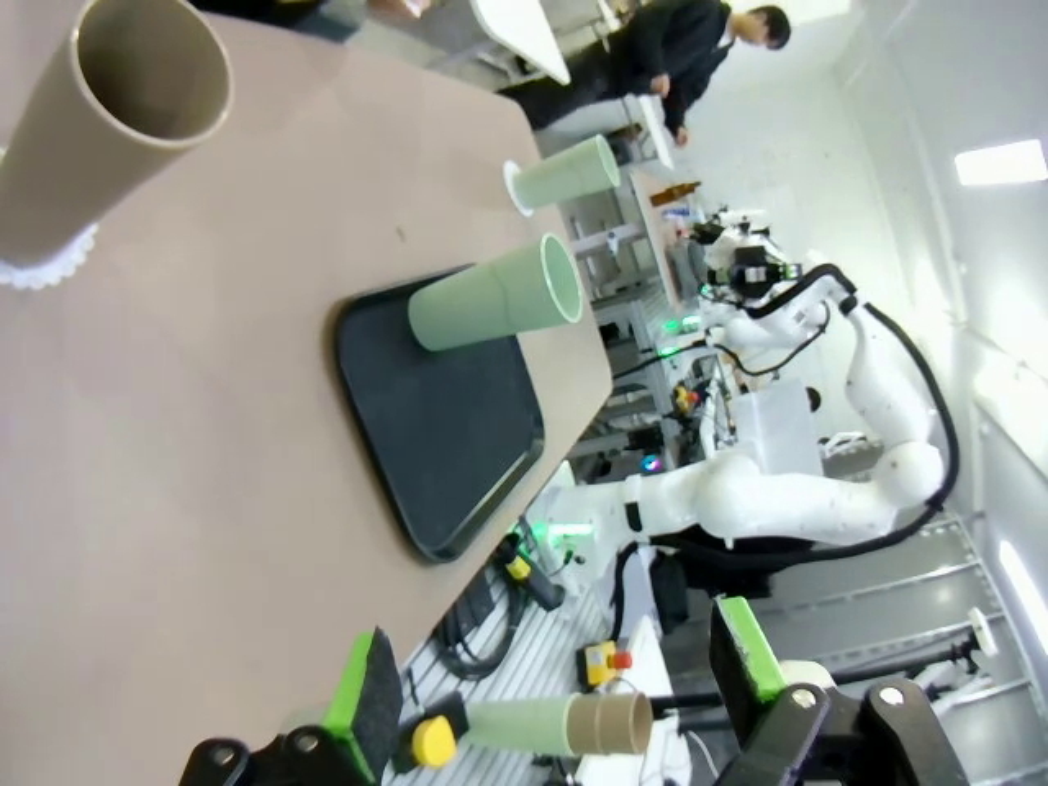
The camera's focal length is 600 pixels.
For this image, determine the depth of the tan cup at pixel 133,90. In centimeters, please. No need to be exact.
22 centimeters

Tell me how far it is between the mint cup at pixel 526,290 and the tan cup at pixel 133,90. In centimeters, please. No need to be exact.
37 centimeters

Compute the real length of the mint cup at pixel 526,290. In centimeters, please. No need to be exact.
17 centimeters

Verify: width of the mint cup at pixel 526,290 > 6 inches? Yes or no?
No

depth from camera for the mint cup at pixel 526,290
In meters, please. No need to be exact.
0.53 meters

